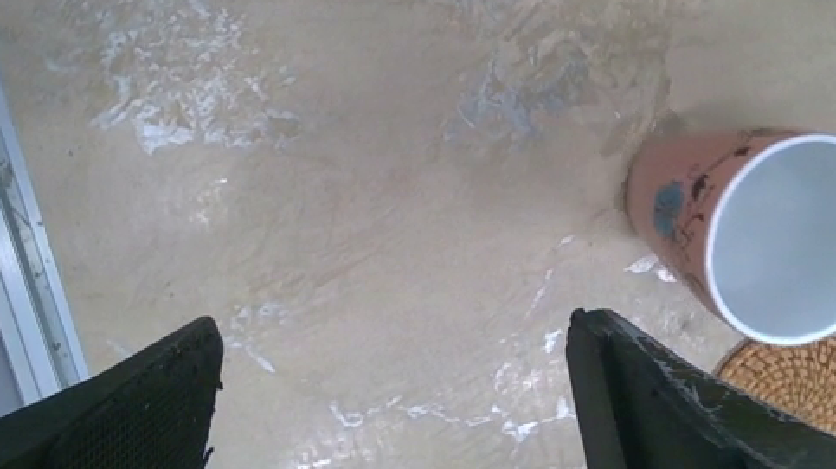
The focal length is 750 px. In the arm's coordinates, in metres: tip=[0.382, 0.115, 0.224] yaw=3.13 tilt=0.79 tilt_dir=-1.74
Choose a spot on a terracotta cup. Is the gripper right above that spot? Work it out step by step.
Terracotta cup: pixel (762, 205)
Where the gripper would land: (356, 233)
Offset right in the image ≈ 0.177 m
Offset up in the image ≈ 0.015 m
Image right, in the arm's axes = (cos(yaw), sin(yaw)) = (cos(3.13), sin(3.13)) = (-1.000, 0.012)
Image up, in the arm's axes = (-sin(yaw), cos(yaw)) = (-0.012, -1.000)
Move = offset right × image right + offset up × image up = 0.177 × (-1.000, 0.012) + 0.015 × (-0.012, -1.000) = (-0.177, -0.013) m
Goal = tip + move = (0.382, 0.115) + (-0.177, -0.013) = (0.205, 0.102) m
Length of the move = √((-0.177)² + (-0.013)²) = 0.177 m
Lined up (within 0.02 m)? 0.177 ≥ 0.02, so no
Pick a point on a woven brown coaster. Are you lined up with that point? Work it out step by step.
Woven brown coaster: pixel (809, 378)
Where the gripper would land: (356, 233)
Offset right in the image ≈ 0.243 m
Offset up in the image ≈ -0.081 m
Image right, in the arm's axes = (cos(yaw), sin(yaw)) = (cos(3.13), sin(3.13)) = (-1.000, 0.012)
Image up, in the arm's axes = (-sin(yaw), cos(yaw)) = (-0.012, -1.000)
Move = offset right × image right + offset up × image up = 0.243 × (-1.000, 0.012) + (-0.081) × (-0.012, -1.000) = (-0.242, 0.084) m
Goal = tip + move = (0.382, 0.115) + (-0.242, 0.084) = (0.140, 0.199) m
Length of the move = √((-0.242)² + 0.084²) = 0.256 m
Lined up (within 0.02 m)? 0.256 ≥ 0.02, so no
